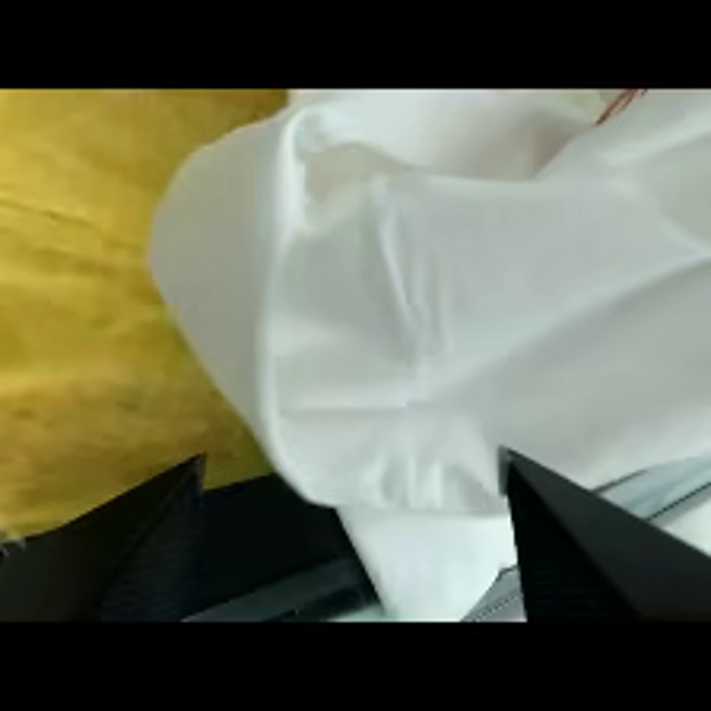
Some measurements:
Camera distance of the spot at (172, 160)? A rough figure will do. Tell me briefly. Answer: Roughly 0.21 m.
In this picture, how far from the camera is the spot at (388, 572)? A rough figure will do. Answer in a sentence. Answer: The depth is 0.30 m.
Is the spot at (138, 423) more in the foreground than the spot at (493, 598)? Answer: Yes.
Need depth of the spot at (106, 265) from the camera. A rough figure will do. Tell me briefly. Answer: Around 0.20 m.
